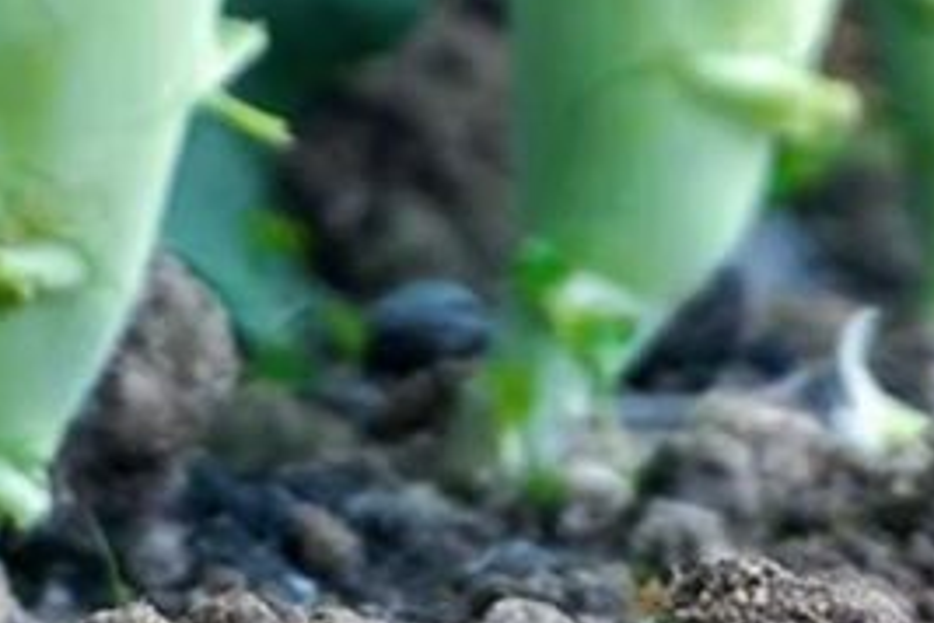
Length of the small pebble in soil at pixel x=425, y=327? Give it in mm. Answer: 16 mm
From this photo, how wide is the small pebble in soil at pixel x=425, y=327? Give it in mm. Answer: 10 mm
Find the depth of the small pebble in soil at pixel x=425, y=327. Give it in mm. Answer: 797 mm
